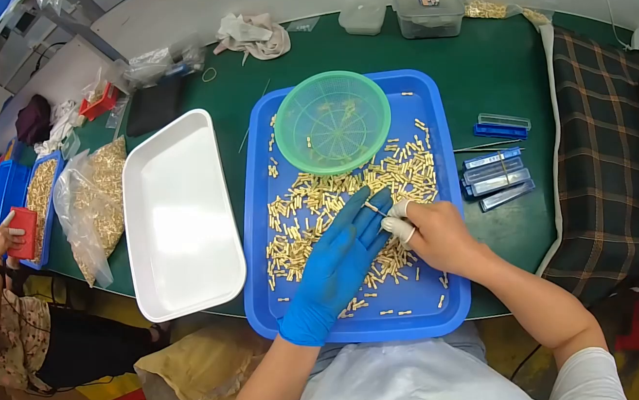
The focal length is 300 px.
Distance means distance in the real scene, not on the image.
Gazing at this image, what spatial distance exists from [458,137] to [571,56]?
27.9 centimetres

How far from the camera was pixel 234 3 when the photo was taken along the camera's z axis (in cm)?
52.1

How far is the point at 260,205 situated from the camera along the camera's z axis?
443 mm

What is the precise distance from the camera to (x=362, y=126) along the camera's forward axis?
1.465ft

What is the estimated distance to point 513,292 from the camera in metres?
0.287

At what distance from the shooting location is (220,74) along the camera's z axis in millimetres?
578

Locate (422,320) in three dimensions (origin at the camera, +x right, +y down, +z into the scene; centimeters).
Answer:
(13.6, 16.0, 35.9)

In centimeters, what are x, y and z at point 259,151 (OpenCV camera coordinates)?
(-9.5, -7.6, 46.5)

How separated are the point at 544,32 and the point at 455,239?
0.431m

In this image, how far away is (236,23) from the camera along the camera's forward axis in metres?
0.514

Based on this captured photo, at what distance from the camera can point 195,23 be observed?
53.4cm

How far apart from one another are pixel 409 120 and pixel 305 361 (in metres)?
0.370

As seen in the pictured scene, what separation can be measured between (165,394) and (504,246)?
108.4 cm

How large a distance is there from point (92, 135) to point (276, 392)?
865mm

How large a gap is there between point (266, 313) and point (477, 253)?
29.3 centimetres

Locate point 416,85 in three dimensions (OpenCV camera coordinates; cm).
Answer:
(15.5, -18.3, 43.6)

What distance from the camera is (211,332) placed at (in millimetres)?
887

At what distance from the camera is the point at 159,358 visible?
70.0 centimetres
